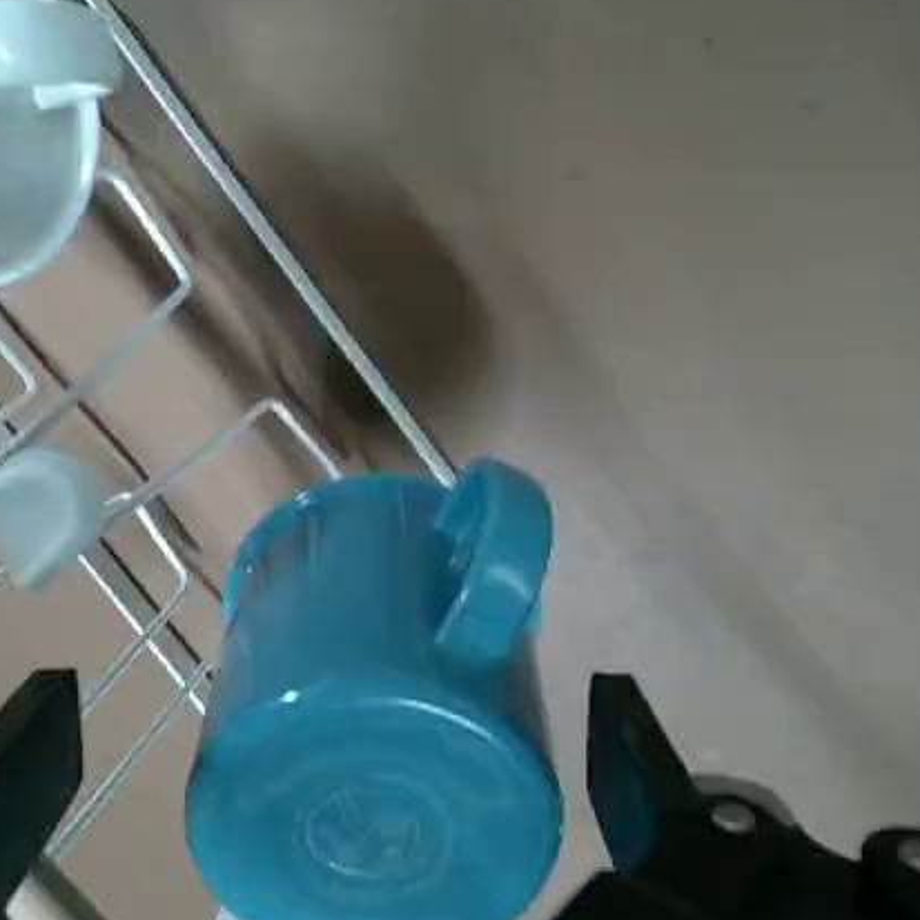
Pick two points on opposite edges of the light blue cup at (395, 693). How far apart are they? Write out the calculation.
Actual span ≈ 5.7 cm
Endpoints: (212, 693), (535, 693)
Span in pixels = 535 - 212 = 323 px
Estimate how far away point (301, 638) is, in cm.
15.1
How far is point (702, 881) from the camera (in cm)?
8.5
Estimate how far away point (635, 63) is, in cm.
25.6
